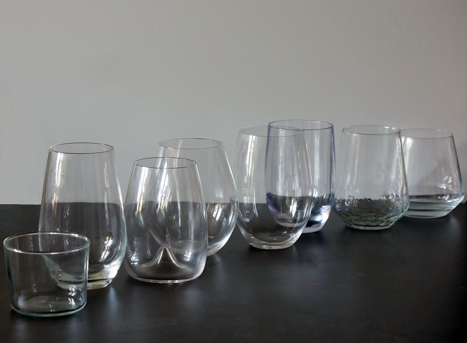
Operator: What's the clear glassware at <86, 204>'s width (mm)?
Robot: 83
Operator: So how long's the glass rim at <48, 233> (mm)?
Robot: 82
Operator: Looking at the picture, what's the actual width of the short clear tumbler at <165, 222> (mm)?
Robot: 79
